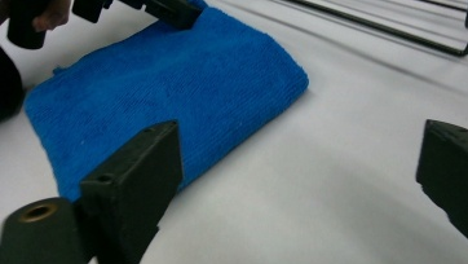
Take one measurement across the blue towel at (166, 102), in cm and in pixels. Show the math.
True size ≈ 16.0 cm
Edge pixels: (52, 166), (275, 43)
Size in pixels = √((275 - 52)² + (166 - 43)²) = 255 px
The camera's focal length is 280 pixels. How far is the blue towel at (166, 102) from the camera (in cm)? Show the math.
Depth = focal length × true size / size in pixels = 280 × 16.0 / 255 = 17.6 cm
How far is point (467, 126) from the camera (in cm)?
14.7
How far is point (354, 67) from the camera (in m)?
0.185
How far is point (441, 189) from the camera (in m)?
0.085
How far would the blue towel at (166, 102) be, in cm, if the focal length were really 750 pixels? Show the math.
Depth = focal length × true size / size in pixels = 750 × 16.0 / 255 = 47.1 cm
